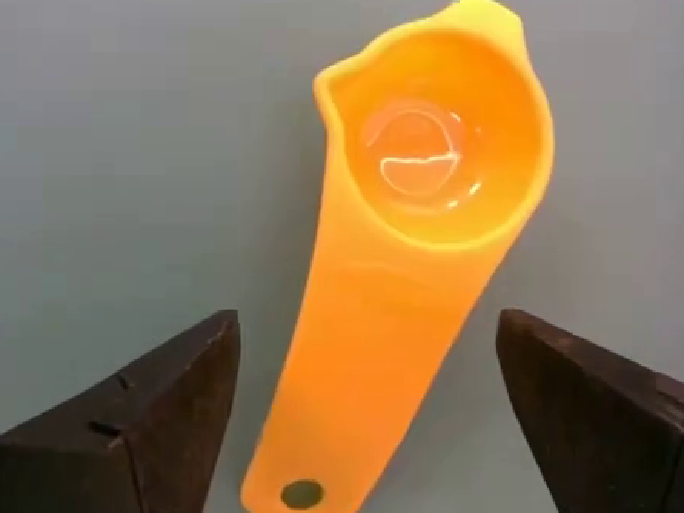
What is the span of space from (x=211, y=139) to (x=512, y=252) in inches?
3.41

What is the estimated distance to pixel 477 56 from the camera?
0.307ft

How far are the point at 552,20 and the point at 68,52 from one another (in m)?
0.131

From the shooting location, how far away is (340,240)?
0.094m

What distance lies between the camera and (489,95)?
0.321 ft

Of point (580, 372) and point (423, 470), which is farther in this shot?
point (423, 470)

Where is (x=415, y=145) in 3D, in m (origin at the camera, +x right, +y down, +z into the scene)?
(0.015, -0.023, 0.104)

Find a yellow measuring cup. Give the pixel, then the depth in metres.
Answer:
(414, 241), 0.094 metres

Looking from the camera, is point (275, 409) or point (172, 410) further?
point (275, 409)

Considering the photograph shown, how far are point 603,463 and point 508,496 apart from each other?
0.252ft

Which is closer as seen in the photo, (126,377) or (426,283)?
(126,377)

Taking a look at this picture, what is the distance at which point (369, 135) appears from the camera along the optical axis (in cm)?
10.3

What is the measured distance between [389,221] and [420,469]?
0.249ft

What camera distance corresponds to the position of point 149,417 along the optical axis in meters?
0.064

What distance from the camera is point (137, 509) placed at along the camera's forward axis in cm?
6.2

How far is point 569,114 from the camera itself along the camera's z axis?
0.145 m

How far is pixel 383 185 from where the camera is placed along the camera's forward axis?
0.345 feet

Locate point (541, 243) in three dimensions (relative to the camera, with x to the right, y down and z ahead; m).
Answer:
(0.056, -0.004, 0.143)
